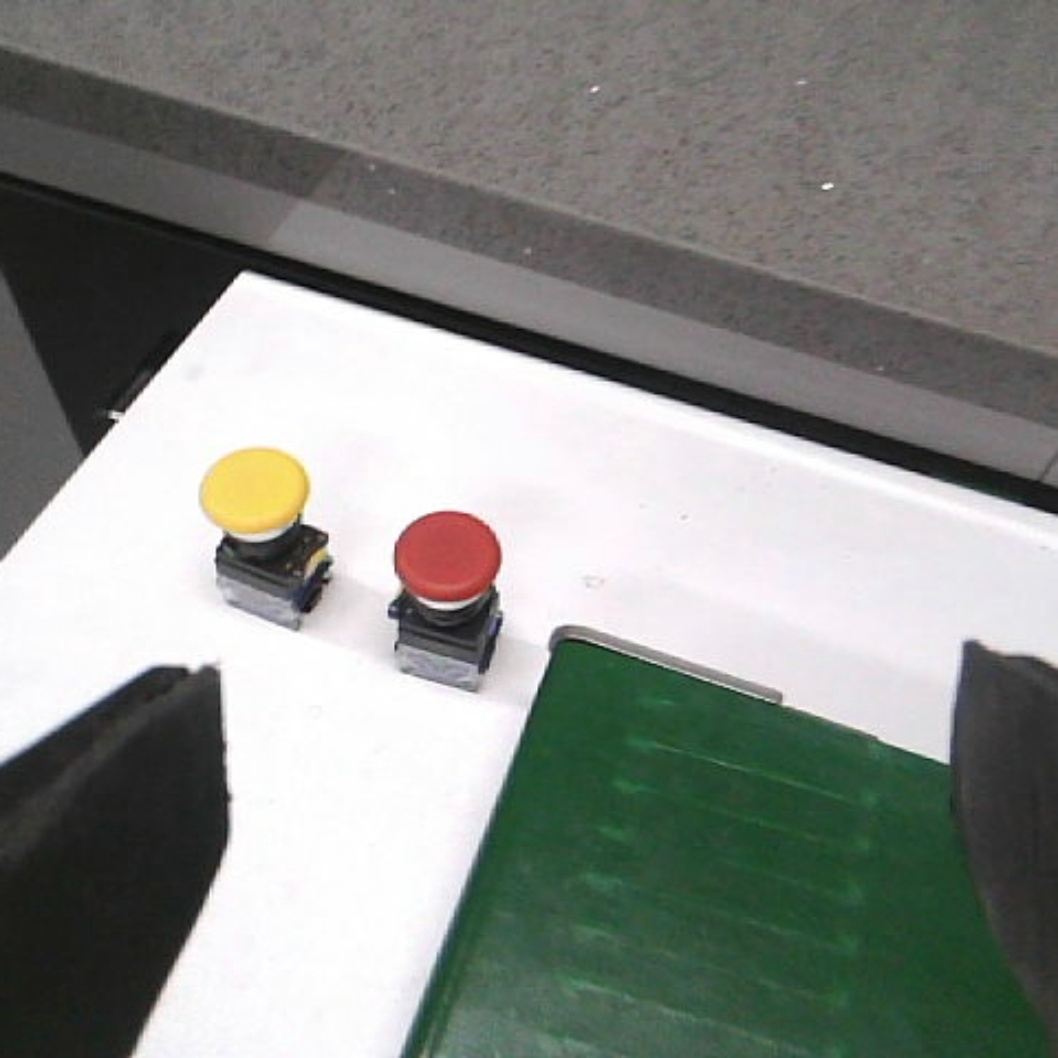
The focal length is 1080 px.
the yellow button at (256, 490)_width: 0.037 metres
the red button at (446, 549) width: 0.037 metres
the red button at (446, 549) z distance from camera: 0.387 metres
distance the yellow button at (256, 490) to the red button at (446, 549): 0.073 metres
